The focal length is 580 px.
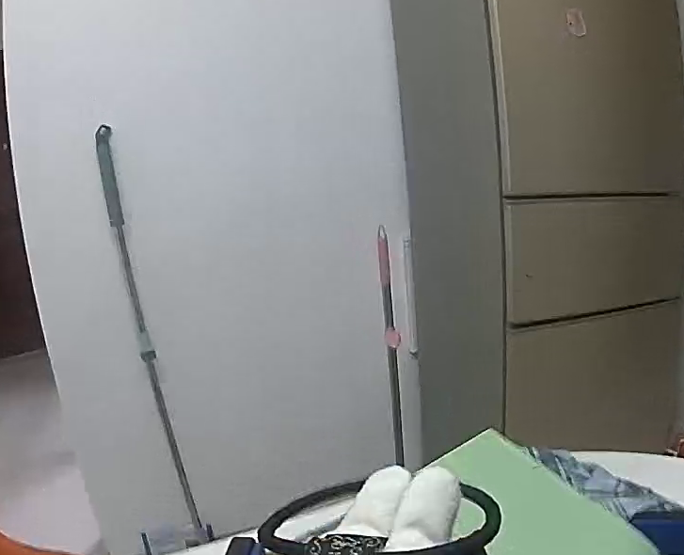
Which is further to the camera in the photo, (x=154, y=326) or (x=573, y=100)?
(x=154, y=326)

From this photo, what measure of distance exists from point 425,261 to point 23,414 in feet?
7.957

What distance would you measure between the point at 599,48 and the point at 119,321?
1.234 metres

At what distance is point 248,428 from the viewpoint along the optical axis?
4.862 feet

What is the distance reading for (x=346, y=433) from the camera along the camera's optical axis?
61.98 inches

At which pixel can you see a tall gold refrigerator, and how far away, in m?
(582,147), 1.062 m

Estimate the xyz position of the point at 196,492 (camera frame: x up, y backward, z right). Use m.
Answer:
(-0.573, -1.462, -0.404)

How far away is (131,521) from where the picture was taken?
4.673 ft

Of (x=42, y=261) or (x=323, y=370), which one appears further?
(x=323, y=370)

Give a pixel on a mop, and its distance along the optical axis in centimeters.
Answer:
[142,331], 134.0 centimeters

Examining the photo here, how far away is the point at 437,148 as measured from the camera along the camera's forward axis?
129.2 cm

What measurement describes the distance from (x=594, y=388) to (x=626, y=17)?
83.2cm

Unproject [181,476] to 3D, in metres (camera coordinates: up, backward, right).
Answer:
(-0.518, -1.439, -0.436)

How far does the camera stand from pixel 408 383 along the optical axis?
1615 millimetres

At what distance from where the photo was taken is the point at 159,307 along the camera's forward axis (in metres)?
1.362

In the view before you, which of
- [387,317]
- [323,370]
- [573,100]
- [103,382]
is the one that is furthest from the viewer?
[323,370]

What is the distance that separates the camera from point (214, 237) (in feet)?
4.538

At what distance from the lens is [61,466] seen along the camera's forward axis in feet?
7.101

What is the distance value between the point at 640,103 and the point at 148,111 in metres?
1.090
